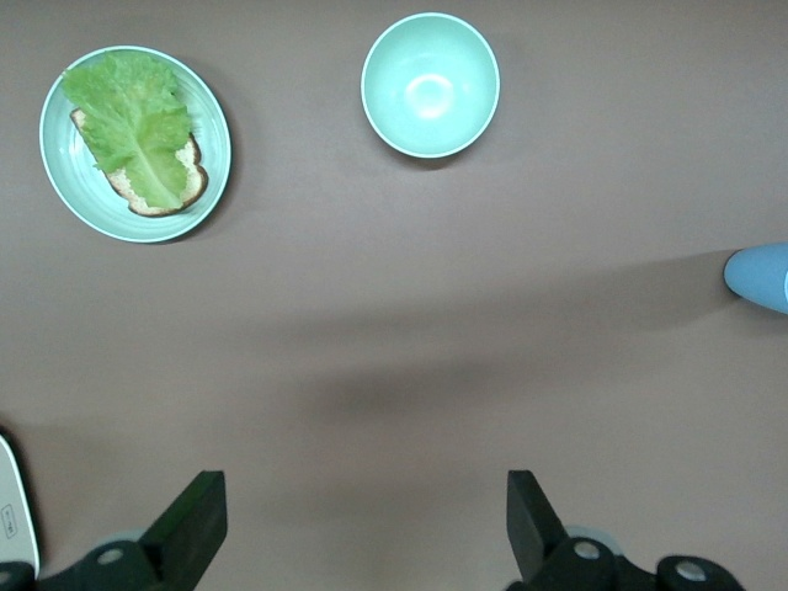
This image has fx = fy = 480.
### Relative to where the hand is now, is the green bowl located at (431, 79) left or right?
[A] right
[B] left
[A] right

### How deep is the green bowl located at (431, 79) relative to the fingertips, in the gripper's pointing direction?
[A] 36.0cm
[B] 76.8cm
[A] 36.0cm

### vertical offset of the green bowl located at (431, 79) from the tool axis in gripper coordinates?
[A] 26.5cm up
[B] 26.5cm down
[A] 26.5cm up

